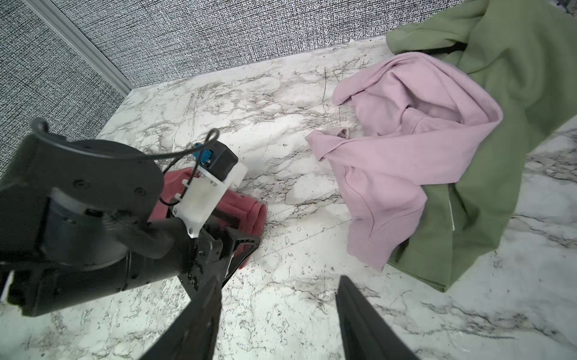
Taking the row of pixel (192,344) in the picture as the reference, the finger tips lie above it.
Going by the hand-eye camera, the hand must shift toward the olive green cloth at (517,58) up.
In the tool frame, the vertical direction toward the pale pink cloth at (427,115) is up.
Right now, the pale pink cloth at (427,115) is 228 mm from the gripper tips.
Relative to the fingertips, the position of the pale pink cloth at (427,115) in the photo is higher.
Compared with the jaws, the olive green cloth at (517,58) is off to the right.
